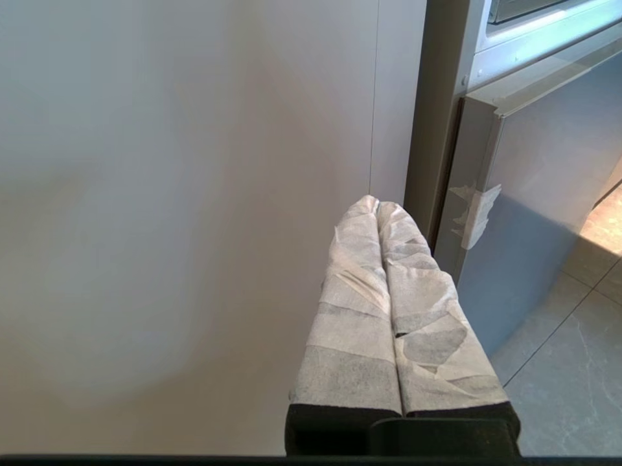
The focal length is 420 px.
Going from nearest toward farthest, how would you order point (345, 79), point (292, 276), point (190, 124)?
point (190, 124)
point (345, 79)
point (292, 276)

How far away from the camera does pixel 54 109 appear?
0.252m

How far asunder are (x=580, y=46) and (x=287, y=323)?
0.555m

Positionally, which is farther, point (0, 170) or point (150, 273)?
point (150, 273)

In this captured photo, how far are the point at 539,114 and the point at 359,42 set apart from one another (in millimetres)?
251

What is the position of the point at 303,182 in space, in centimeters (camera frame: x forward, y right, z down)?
(41.3, -0.7, -4.8)

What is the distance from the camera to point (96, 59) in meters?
0.251

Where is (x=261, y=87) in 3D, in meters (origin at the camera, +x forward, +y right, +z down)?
(0.329, -0.038, -0.112)

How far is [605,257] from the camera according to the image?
4.352ft

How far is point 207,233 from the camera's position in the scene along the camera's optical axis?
36.8 centimetres

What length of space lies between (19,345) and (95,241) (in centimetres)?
9.3

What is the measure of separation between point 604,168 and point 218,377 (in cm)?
84.5

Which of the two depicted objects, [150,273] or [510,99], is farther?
[510,99]

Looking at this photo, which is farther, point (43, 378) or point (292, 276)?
point (292, 276)

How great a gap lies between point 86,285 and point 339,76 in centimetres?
26.4

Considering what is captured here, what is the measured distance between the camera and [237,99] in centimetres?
32.2

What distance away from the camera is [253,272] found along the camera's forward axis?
1.417ft

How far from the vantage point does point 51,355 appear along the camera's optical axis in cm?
33.5

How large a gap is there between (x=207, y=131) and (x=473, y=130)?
30.0 cm

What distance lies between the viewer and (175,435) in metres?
0.493

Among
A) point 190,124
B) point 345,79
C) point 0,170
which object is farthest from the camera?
point 345,79

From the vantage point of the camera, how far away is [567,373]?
1050 millimetres

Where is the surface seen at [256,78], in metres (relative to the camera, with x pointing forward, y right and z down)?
(0.323, -0.041, -0.116)
